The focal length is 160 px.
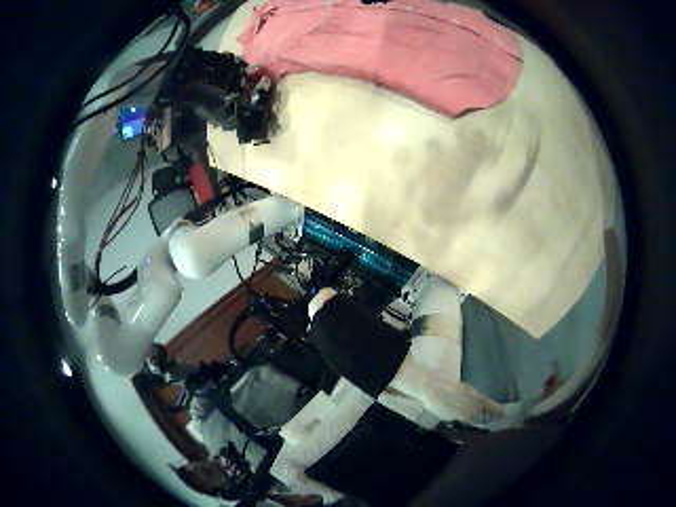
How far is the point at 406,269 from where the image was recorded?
13.91 inches

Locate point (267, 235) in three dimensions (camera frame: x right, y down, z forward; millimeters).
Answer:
(-164, -35, 381)

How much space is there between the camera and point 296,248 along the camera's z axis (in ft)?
1.735

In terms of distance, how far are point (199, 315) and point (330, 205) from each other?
155.4 cm

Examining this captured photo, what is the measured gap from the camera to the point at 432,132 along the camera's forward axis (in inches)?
6.69

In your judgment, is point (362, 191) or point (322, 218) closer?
point (362, 191)

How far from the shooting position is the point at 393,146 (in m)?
0.210

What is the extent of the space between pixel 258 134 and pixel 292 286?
5.375 feet

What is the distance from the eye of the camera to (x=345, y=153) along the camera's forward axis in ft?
0.833

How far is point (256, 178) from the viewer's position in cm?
39.8

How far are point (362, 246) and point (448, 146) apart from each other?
278mm

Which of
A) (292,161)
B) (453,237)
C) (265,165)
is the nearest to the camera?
(453,237)

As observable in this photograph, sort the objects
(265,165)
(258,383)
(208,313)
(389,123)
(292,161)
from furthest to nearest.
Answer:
(208,313) → (258,383) → (265,165) → (292,161) → (389,123)

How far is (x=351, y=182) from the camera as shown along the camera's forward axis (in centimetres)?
27.7

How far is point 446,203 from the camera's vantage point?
21.0 centimetres

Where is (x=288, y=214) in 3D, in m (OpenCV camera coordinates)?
(-0.117, -0.093, 0.408)

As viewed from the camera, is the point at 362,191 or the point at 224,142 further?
the point at 224,142

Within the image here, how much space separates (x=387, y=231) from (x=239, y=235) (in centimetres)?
29.7

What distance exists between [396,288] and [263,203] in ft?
1.315

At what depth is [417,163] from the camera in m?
0.206

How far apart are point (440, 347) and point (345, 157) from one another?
0.341m

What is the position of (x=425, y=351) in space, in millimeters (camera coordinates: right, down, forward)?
(134, 147, 184)

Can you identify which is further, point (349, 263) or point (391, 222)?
point (349, 263)
